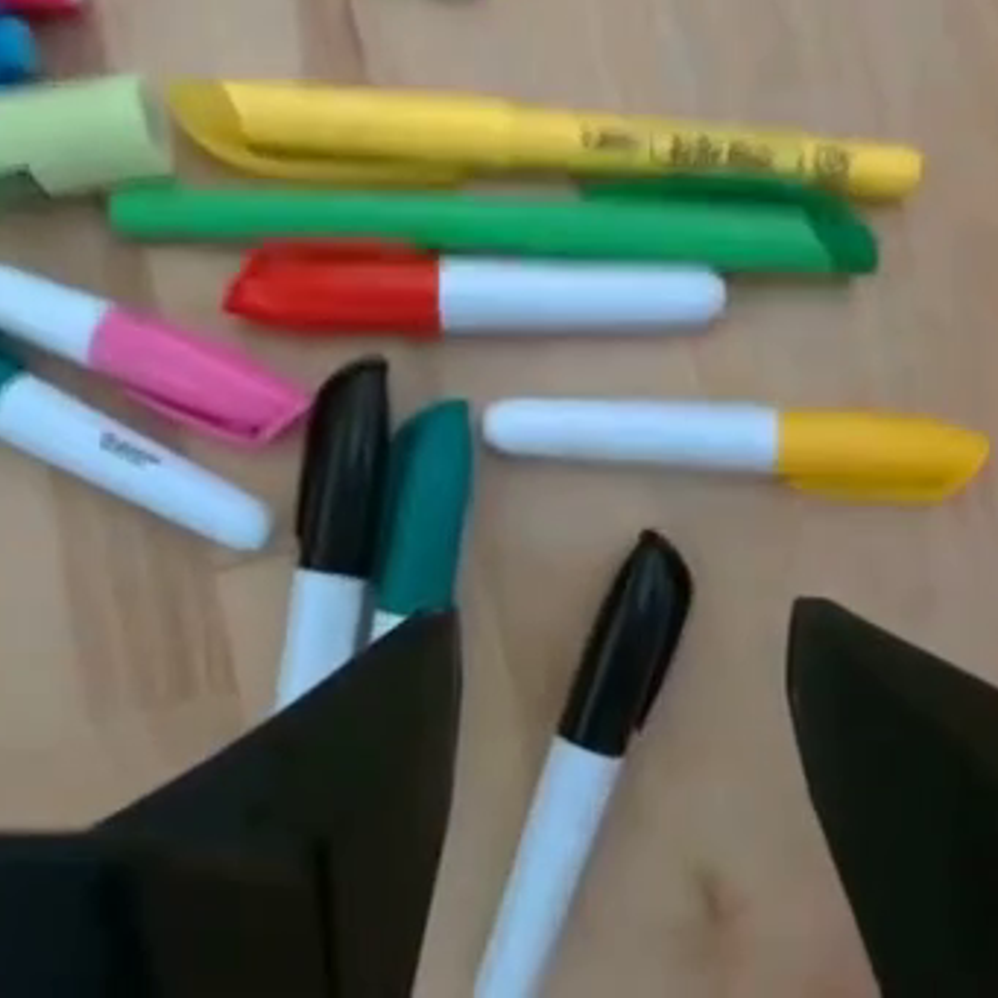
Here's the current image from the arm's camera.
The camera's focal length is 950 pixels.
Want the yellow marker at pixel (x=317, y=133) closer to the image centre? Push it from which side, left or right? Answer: left
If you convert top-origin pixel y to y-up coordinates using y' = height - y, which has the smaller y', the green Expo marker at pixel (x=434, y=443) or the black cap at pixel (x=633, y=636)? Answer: the black cap
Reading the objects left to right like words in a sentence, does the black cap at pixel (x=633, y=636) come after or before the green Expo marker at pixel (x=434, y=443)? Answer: after
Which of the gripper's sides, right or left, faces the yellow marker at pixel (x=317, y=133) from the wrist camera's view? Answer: left
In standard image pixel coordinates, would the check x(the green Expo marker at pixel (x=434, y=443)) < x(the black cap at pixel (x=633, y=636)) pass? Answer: yes
